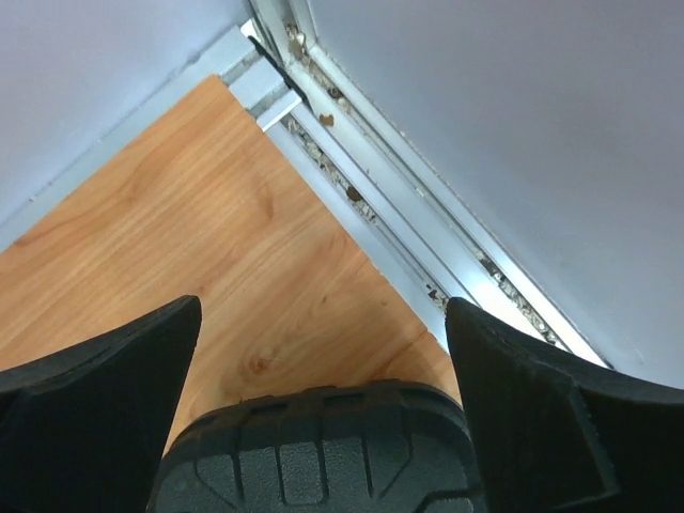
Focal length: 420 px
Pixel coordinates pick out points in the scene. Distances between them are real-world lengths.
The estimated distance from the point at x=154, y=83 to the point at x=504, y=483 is 262mm.
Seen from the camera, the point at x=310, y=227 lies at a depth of 231mm.
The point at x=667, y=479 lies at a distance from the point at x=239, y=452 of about 140mm.
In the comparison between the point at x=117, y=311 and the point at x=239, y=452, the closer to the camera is the point at x=239, y=452.
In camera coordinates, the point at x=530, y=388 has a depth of 86mm.
